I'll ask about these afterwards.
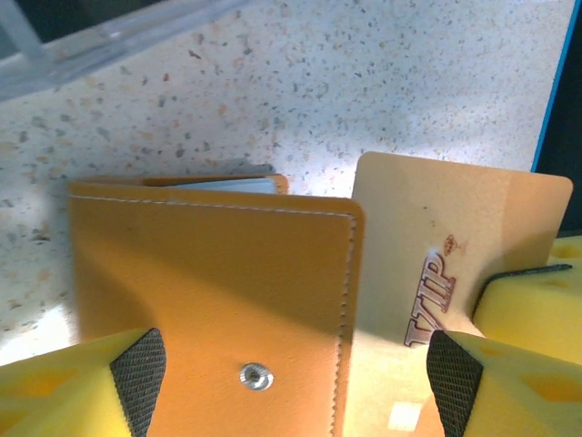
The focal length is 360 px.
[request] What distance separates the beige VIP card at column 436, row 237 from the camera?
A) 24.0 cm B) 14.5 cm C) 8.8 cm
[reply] C
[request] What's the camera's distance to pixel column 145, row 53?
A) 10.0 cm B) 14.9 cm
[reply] A
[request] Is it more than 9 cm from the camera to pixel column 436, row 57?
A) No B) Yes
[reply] B
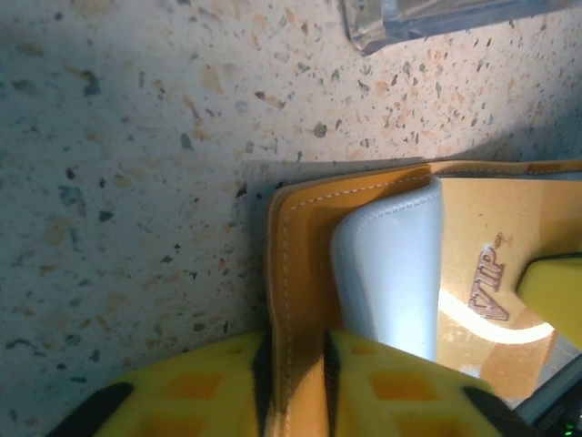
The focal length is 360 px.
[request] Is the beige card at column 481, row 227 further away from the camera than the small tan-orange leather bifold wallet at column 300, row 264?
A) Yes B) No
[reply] A
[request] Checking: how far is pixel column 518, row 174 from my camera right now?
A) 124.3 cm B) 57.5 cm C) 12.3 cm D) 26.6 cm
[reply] C
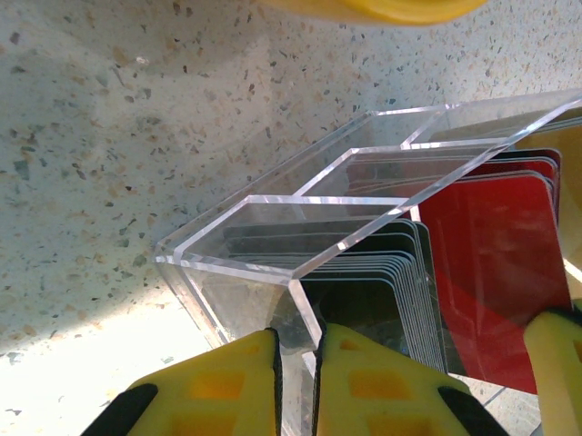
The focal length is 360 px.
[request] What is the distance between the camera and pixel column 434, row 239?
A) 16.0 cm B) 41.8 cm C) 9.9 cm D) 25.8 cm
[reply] C
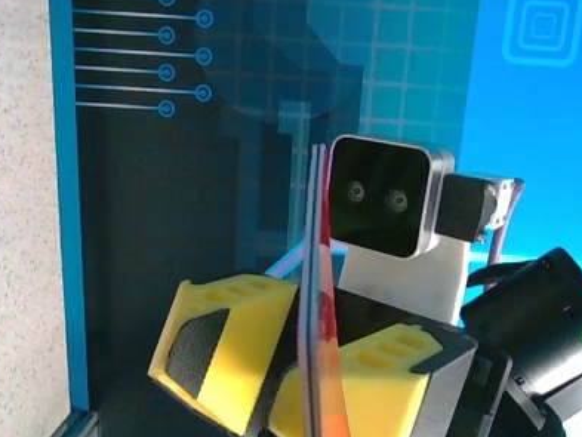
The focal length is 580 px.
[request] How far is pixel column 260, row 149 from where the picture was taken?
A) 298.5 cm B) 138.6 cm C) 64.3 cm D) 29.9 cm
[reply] C
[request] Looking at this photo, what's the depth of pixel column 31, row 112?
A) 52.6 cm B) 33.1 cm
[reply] A
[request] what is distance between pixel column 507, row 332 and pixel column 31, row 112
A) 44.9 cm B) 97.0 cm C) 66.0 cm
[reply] A
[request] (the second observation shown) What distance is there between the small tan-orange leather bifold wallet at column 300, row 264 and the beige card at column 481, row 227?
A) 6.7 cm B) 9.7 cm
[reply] A
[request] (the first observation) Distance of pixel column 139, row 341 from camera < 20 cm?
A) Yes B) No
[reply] A
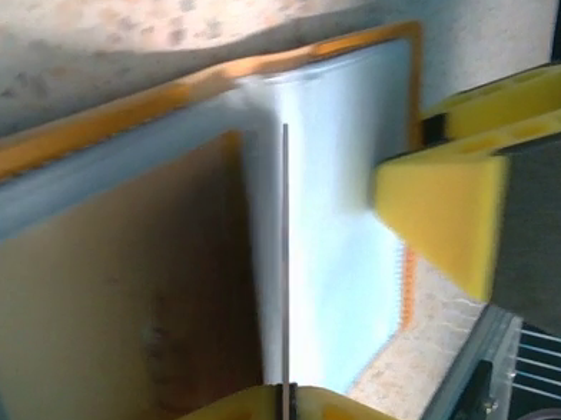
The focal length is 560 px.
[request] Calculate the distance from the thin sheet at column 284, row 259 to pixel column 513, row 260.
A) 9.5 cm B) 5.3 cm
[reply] B
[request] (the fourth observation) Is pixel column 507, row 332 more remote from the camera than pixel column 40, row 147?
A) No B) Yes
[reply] A
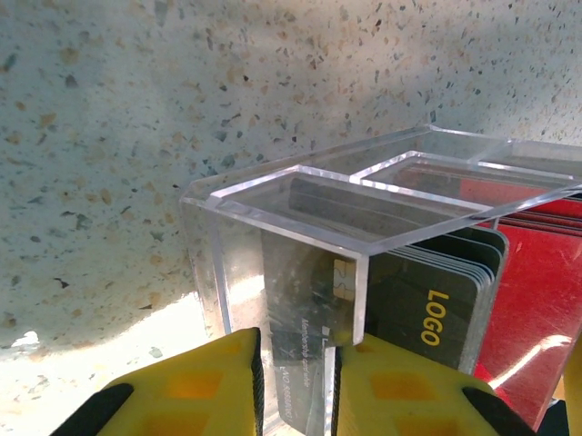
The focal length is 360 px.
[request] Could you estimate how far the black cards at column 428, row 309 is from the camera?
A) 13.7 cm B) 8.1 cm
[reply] B
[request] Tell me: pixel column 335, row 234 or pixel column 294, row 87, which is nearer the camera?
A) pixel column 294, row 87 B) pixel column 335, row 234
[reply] B
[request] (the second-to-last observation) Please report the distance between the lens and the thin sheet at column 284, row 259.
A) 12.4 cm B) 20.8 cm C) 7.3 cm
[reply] A
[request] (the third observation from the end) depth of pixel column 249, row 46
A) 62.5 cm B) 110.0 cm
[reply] A
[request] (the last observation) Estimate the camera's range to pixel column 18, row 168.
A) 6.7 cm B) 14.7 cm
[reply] A
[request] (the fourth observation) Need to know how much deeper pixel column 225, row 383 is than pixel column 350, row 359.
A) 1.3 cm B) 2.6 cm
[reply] B
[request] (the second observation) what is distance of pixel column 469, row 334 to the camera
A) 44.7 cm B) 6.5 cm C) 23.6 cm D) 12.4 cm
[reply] D
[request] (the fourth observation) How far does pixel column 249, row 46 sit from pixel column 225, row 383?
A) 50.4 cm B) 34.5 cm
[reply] A
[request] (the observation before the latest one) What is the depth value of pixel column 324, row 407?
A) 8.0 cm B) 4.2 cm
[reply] A
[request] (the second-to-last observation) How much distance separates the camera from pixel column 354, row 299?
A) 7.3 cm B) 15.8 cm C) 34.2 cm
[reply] B
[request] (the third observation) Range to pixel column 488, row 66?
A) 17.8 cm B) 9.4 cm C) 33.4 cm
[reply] A
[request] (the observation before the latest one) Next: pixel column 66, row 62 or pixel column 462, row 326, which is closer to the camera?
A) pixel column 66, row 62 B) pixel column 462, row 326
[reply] A
